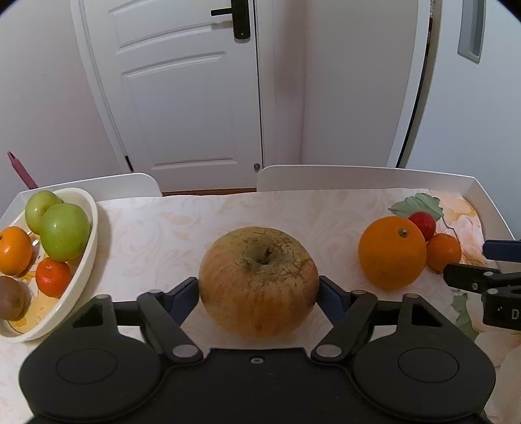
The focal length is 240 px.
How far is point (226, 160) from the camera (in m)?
1.258
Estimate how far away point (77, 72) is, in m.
0.733
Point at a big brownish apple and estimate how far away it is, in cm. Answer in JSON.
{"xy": [259, 282], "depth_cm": 11.7}
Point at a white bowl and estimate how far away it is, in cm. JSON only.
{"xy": [83, 258], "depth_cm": 16.8}
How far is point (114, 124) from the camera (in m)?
1.047
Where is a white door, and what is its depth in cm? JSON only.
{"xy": [182, 91], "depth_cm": 95.3}
